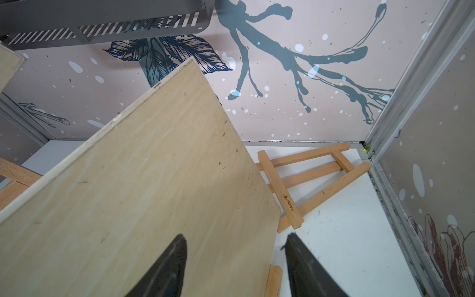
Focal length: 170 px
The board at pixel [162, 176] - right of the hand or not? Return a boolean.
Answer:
false
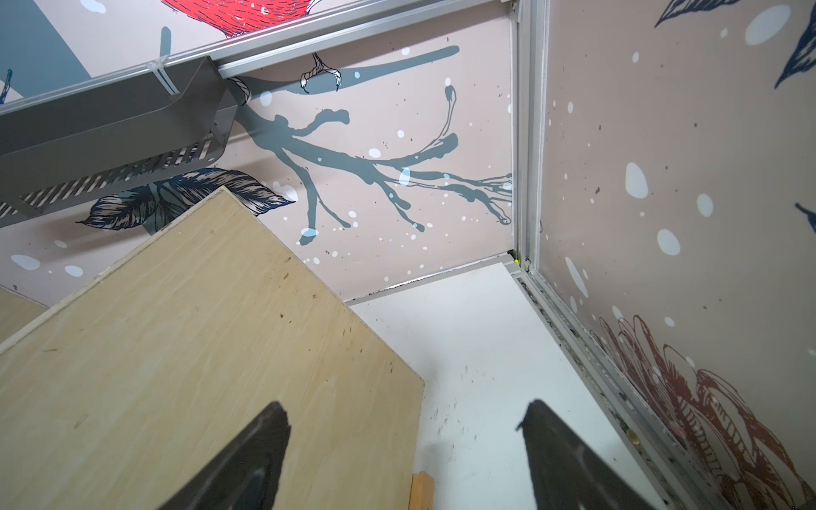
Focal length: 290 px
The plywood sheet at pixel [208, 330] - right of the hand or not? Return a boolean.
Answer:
false
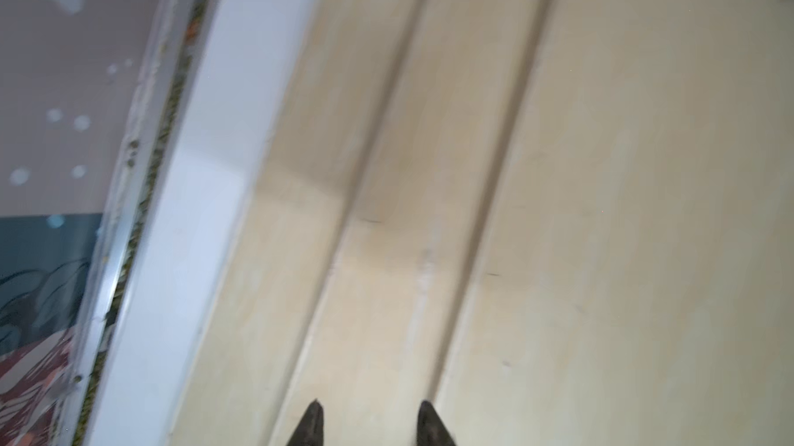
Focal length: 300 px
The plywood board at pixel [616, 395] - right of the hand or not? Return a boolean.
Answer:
true
